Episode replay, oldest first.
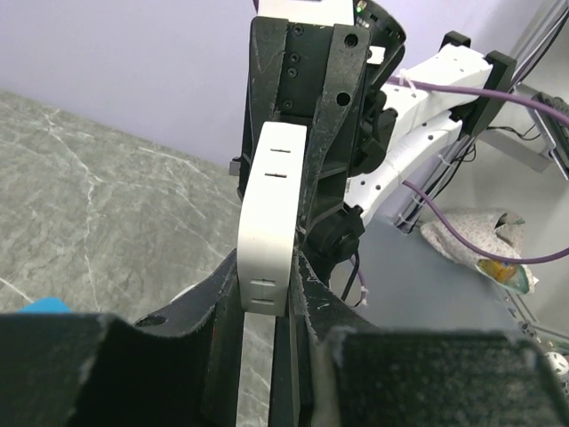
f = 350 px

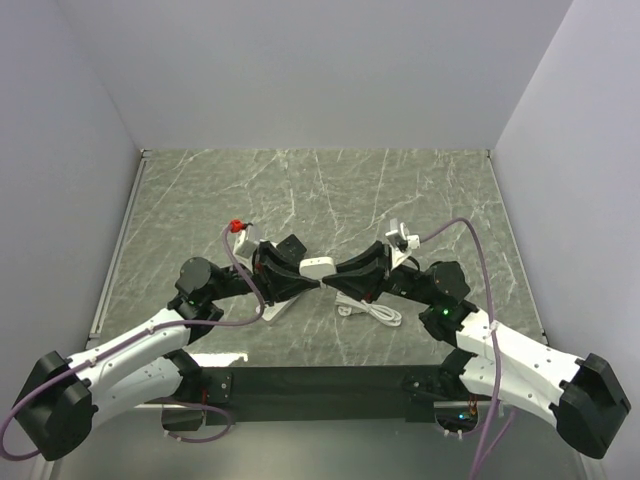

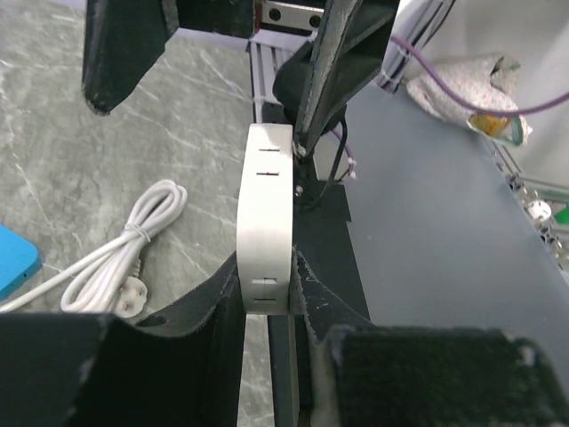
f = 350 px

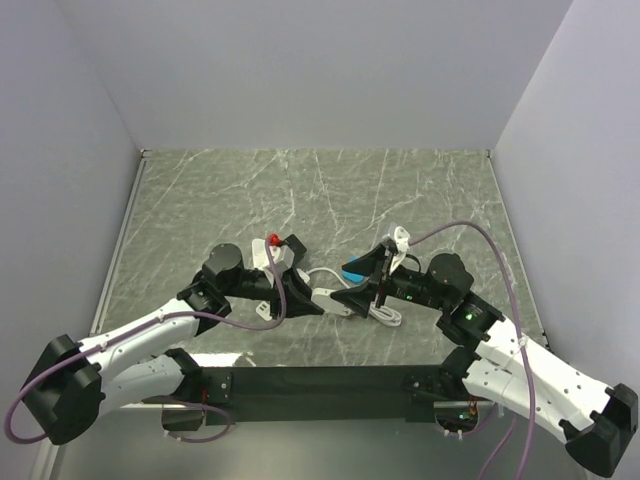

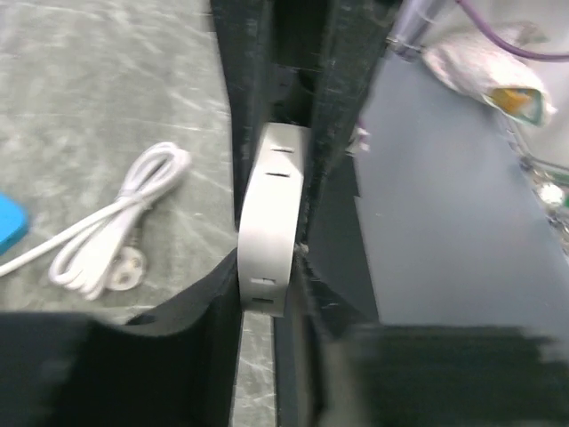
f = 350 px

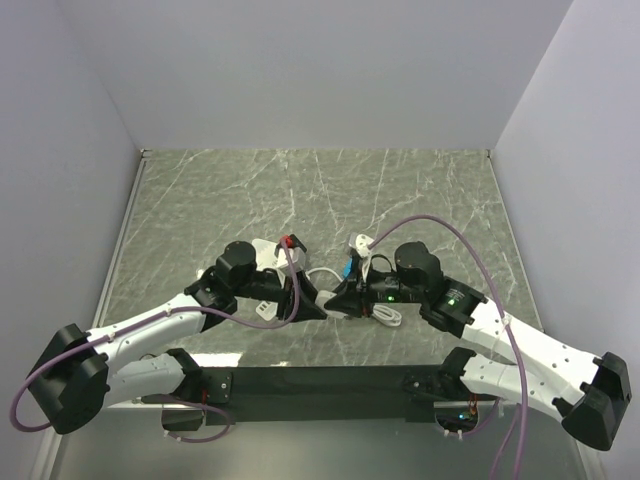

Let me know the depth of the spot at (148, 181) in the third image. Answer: The camera is 0.403 meters from the spot at (148, 181) in the third image.
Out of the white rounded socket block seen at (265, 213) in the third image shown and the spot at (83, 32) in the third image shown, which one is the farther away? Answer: Looks like the spot at (83, 32) in the third image shown.
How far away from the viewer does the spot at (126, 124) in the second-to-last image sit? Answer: That's 0.373 meters.
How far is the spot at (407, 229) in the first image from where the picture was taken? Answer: About 0.817 meters.
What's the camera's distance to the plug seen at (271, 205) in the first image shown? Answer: Close to 0.107 meters.
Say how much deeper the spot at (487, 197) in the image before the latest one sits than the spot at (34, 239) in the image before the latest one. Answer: Depth difference is 0.269 meters.
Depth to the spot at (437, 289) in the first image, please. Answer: It's 0.685 meters away.
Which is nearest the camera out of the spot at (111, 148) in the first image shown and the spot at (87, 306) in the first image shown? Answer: The spot at (87, 306) in the first image shown is closest.
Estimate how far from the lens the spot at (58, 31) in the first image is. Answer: That's 0.634 meters.
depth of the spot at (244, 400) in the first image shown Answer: Maybe 0.070 meters.
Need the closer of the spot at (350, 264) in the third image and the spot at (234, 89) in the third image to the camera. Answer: The closer one is the spot at (350, 264) in the third image.
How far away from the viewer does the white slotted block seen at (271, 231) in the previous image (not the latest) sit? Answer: Its depth is about 0.099 meters.
